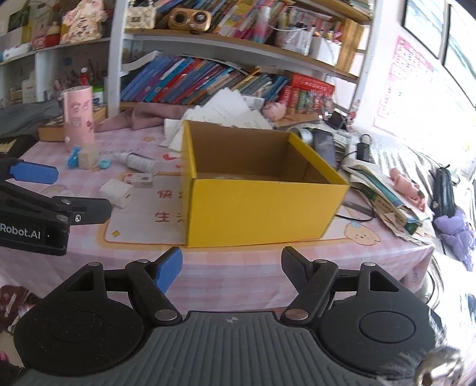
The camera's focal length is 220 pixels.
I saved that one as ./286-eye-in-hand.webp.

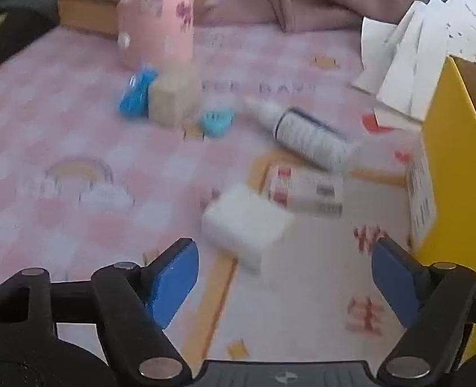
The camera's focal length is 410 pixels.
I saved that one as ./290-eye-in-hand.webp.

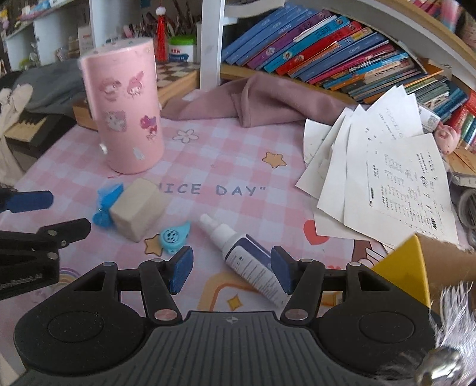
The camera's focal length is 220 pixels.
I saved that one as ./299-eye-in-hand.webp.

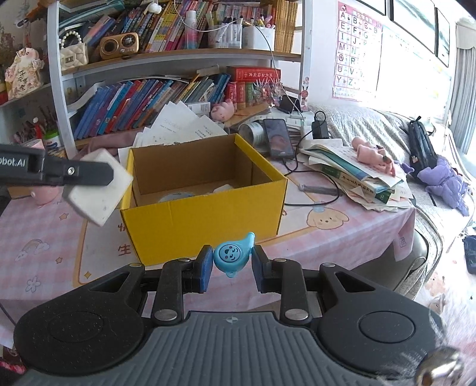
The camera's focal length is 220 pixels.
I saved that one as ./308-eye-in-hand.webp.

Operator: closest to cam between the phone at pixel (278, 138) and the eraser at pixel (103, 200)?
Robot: The eraser is closer to the camera.
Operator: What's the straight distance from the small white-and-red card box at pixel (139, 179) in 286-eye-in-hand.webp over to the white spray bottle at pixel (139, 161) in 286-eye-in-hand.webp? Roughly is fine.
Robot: It comes to 0.05 metres.
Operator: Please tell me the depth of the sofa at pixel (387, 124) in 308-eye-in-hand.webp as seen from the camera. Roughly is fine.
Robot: The camera is 1.17 metres from the sofa at pixel (387, 124) in 308-eye-in-hand.webp.
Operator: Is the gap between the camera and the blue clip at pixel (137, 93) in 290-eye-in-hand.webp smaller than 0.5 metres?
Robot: Yep
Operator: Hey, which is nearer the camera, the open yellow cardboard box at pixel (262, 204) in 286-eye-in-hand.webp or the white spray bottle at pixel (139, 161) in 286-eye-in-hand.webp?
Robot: The open yellow cardboard box.
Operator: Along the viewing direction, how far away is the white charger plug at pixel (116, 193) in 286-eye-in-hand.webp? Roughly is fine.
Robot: It's roughly 0.34 metres from the lens.
